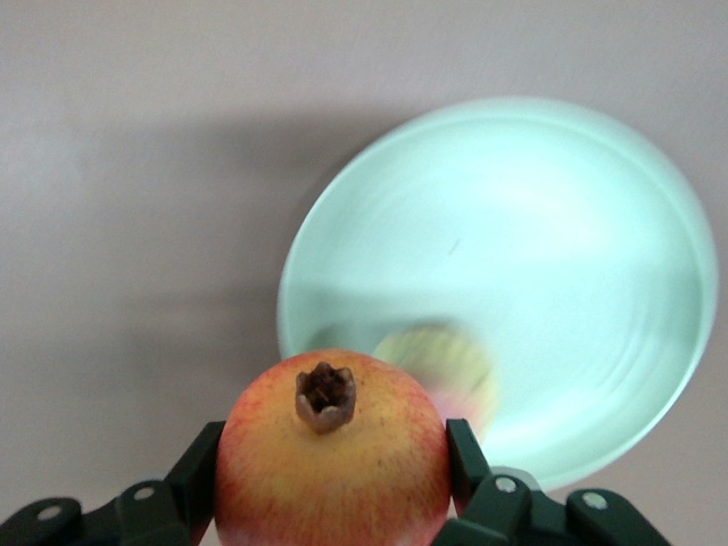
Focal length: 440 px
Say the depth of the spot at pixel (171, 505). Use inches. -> Roughly 4.1 in
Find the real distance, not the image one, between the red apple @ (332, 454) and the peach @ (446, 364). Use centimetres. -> Roughly 16.3 cm
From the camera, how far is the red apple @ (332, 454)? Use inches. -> Roughly 4.5 in
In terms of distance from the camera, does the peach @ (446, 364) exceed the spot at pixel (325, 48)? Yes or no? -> Yes
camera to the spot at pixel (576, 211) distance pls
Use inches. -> Roughly 9.3 in
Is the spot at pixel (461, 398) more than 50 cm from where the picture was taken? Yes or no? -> No
